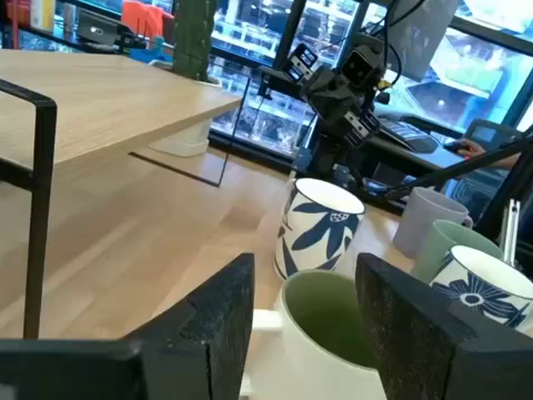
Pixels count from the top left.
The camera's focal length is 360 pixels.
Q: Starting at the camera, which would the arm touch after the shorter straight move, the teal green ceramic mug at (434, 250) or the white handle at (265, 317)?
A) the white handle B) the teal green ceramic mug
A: A)
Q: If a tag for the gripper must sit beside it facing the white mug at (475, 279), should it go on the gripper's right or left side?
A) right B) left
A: A)
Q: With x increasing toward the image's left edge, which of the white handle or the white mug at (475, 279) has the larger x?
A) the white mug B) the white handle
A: B)
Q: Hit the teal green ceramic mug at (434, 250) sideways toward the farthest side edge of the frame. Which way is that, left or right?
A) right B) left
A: B)
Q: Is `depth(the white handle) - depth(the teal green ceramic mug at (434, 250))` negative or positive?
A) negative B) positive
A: A)
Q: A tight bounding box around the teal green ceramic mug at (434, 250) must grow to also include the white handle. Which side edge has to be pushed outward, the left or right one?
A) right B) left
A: B)
